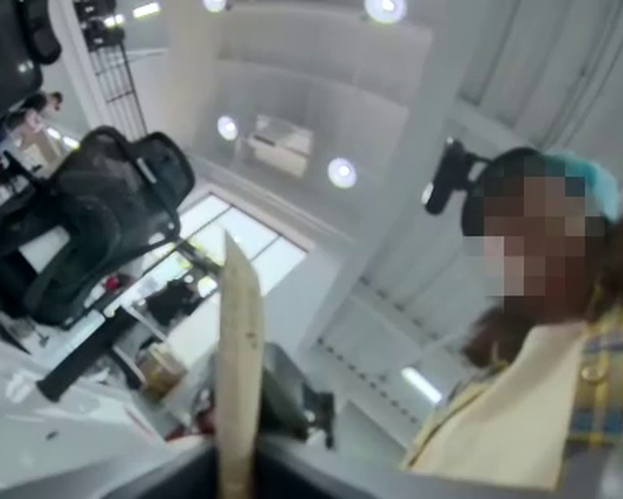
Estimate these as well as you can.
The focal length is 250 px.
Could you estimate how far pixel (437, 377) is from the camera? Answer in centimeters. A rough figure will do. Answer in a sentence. Relative to the camera, pixel (437, 377) sits at a depth of 263 centimeters.
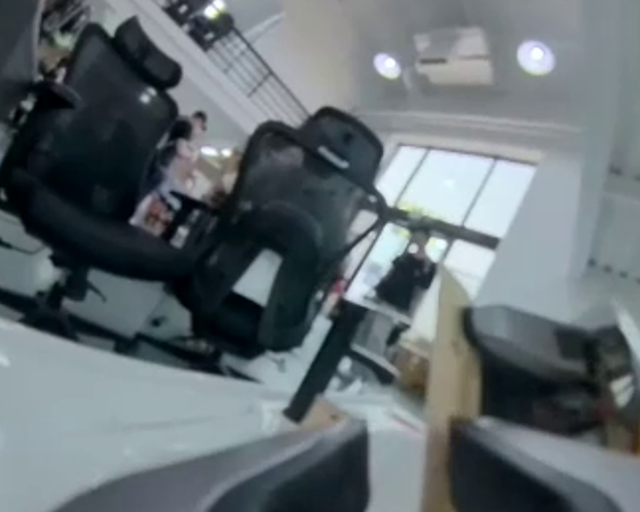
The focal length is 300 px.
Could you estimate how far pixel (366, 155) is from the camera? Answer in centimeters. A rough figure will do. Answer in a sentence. Relative to the camera, pixel (366, 155) sits at a depth of 95 centimeters.
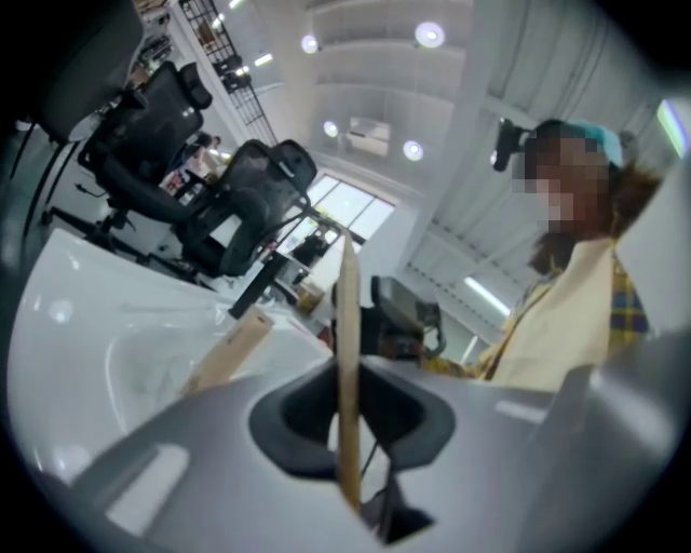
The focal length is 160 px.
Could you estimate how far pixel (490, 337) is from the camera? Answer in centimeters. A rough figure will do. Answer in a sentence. Relative to the camera, pixel (490, 337) sits at a depth of 302 centimeters.
